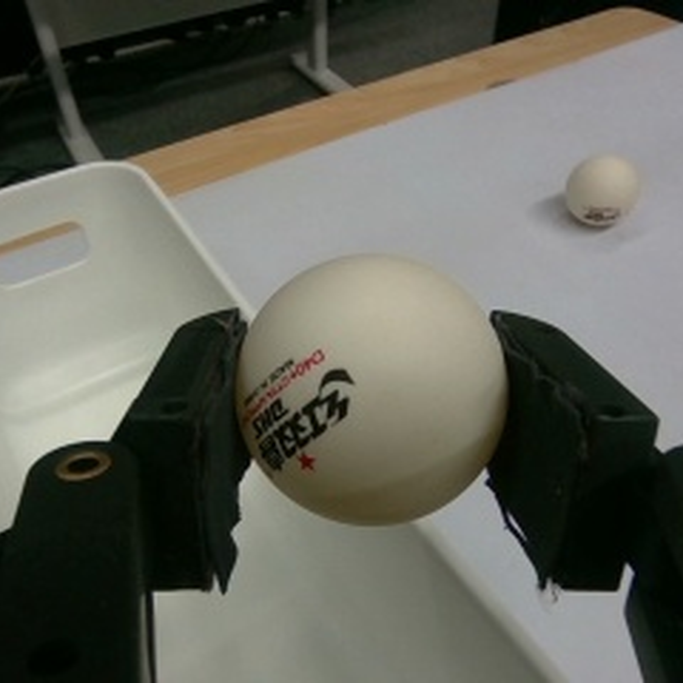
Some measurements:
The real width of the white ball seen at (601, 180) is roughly 1.5 in.
